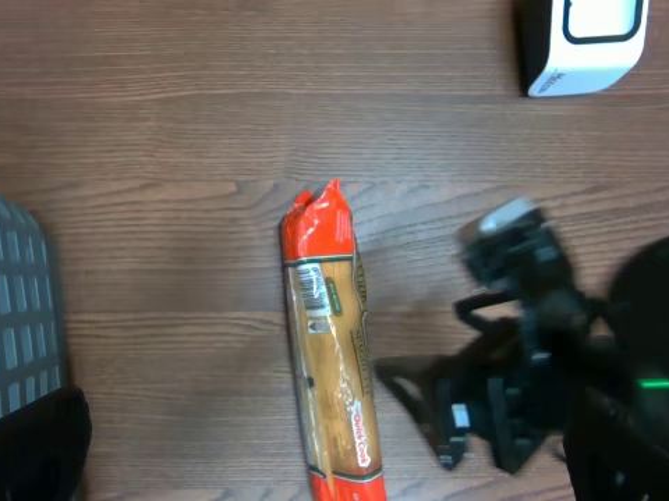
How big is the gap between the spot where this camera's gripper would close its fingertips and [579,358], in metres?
0.18

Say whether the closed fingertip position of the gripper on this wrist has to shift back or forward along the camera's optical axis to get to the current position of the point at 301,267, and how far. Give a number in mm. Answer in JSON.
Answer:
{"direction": "forward", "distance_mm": 281}

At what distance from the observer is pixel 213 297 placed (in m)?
0.42

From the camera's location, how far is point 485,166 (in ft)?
1.49

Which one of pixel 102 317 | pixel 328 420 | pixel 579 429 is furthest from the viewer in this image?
pixel 102 317

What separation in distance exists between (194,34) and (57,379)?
13.24 inches

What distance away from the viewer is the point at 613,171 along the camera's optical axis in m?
0.47

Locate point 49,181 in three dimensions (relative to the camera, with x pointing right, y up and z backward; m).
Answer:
(-0.266, 0.064, -0.412)

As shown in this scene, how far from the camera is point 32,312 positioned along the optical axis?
1.067 ft

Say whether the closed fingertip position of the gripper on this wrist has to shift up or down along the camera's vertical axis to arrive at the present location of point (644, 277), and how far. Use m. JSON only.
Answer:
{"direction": "up", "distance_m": 0.024}

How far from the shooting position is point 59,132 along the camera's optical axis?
41.6 centimetres

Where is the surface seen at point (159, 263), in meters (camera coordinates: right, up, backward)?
(-0.163, -0.012, -0.416)

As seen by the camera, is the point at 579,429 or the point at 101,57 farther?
the point at 101,57

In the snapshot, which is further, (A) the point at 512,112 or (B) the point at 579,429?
(A) the point at 512,112

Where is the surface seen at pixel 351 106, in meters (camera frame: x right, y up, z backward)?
(0.017, 0.142, -0.446)

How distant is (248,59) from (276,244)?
18.4 centimetres

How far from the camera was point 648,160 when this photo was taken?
1.551 ft

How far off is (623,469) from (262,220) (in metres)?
0.38

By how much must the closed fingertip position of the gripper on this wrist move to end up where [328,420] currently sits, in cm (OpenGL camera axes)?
(-0.2, -11.0, -28.5)

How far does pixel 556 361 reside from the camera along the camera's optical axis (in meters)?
0.23

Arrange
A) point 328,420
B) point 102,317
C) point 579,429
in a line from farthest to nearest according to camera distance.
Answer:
point 102,317
point 328,420
point 579,429

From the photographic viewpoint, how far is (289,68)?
44.2 cm

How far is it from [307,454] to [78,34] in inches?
17.78

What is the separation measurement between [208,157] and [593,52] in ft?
1.19

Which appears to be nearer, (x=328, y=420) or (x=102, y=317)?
(x=328, y=420)

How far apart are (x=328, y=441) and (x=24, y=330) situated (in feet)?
0.81

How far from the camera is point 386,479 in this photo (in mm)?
423
